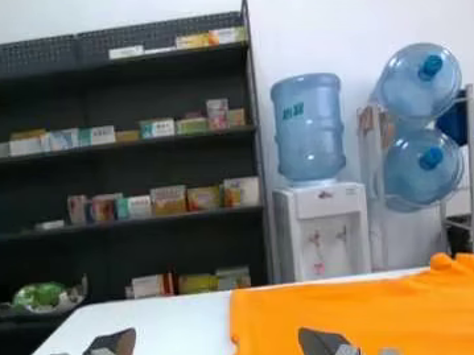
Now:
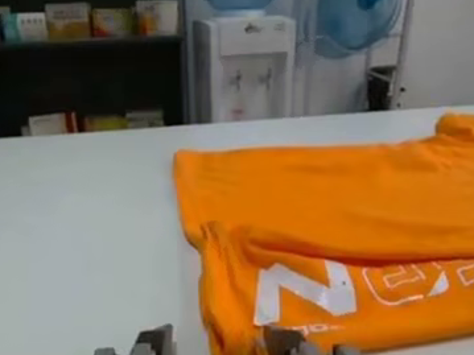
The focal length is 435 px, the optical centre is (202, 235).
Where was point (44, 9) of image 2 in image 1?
[149, 193]
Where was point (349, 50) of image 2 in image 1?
[420, 205]
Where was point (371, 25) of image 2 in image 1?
[437, 182]
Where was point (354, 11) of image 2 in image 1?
[418, 172]
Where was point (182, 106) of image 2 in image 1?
[267, 263]
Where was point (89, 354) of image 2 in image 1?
out of view
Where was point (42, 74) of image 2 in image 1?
[146, 243]
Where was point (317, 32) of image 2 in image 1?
[386, 192]
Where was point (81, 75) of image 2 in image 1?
[177, 242]
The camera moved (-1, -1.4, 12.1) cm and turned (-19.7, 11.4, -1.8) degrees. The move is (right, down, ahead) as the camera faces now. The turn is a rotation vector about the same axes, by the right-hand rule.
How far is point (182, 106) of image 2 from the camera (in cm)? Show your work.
Match in image 1: (267, 263)
Lens distortion: small
Corrected for the turn = (267, 263) rotated by (19.7, -11.4, 1.8) degrees = (181, 111)
Shift in y = 111 − 106 = 5 px, too small to triangulate
Depth ≈ 178.2 cm
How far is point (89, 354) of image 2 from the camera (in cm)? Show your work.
Match in image 1: out of view, so can't triangulate
Depth ≈ 23.0 cm
